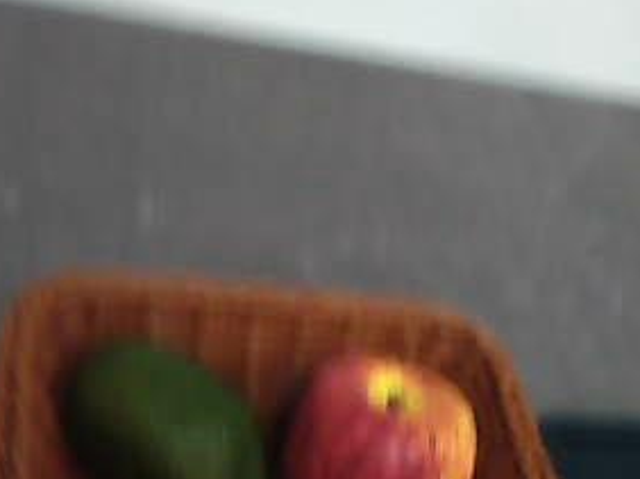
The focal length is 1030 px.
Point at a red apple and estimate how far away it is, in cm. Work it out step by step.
Location: (380, 439)
Endpoints: (283, 445), (470, 470)
Span in the image = √((470 − 283)² + (470 − 445)²) = 189 px
Real span ≈ 6.7 cm
Depth = focal length × real span / span in the image = 1030 × 6.7 / 189 = 36.5 cm
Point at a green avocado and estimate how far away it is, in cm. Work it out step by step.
Location: (157, 430)
Endpoints: (66, 434), (259, 434)
Span in the image = 259 − 66 = 193 px
Real span ≈ 6.7 cm
Depth = focal length × real span / span in the image = 1030 × 6.7 / 193 = 35.8 cm
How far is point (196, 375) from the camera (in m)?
0.36
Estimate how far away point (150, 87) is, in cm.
60.1
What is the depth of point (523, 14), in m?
0.71
